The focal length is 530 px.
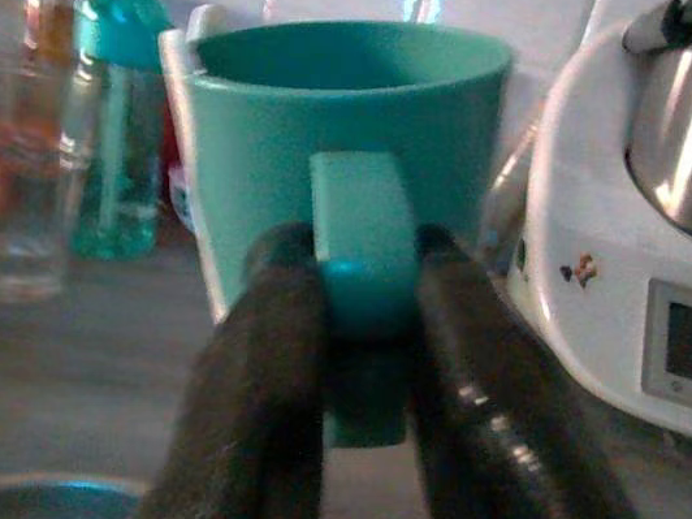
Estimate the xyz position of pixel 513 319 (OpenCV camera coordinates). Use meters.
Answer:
(0.021, 0.007, 0.067)

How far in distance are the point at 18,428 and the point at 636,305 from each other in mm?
381

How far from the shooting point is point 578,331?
1.213 feet

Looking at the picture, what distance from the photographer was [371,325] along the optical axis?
0.077 meters

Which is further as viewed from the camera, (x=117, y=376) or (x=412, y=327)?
(x=117, y=376)

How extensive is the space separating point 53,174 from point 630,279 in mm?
398

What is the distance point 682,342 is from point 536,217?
127 mm

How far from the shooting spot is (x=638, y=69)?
472mm

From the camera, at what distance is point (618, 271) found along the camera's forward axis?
389 millimetres

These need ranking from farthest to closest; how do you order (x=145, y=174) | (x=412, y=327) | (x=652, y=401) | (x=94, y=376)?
1. (x=145, y=174)
2. (x=652, y=401)
3. (x=94, y=376)
4. (x=412, y=327)

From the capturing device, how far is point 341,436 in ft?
0.279

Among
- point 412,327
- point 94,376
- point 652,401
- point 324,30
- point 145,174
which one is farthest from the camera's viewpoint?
point 145,174

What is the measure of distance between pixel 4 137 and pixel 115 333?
0.135 metres

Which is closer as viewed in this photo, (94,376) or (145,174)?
(94,376)

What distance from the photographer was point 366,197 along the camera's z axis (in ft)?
0.279

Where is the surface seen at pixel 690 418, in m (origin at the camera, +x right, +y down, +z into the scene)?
(0.218, 0.100, 0.346)

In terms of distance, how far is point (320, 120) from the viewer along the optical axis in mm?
94

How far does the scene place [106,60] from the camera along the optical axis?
1.221 feet

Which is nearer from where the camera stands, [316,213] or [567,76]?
[316,213]

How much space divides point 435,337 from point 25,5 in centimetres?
68.4

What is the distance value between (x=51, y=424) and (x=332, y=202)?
0.226 meters

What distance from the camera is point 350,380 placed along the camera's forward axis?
8.1 centimetres

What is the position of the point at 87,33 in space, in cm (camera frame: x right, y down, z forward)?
(-18.8, -16.5, 37.0)
